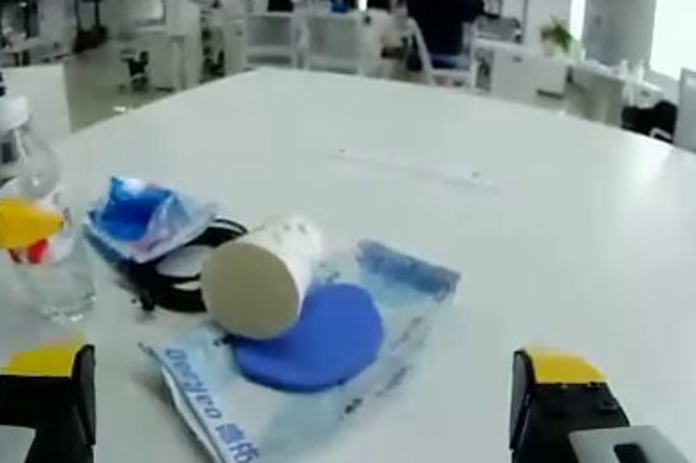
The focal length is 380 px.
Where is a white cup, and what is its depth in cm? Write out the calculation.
Position in the image: (256, 278)
Endpoints: (245, 234), (290, 327)
Size in pixels = √((290 - 245)² + (327 - 234)²) = 103 px
Actual size ≈ 6.3 cm
Depth = focal length · actual size / size in pixels = 380 · 6.3 / 103 = 23.2 cm
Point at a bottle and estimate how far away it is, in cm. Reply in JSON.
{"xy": [24, 168], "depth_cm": 20.0}
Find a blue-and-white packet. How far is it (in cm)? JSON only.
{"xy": [253, 426], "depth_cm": 18.5}
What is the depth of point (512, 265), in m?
0.32
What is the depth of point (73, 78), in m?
4.50
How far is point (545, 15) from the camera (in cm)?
418.4
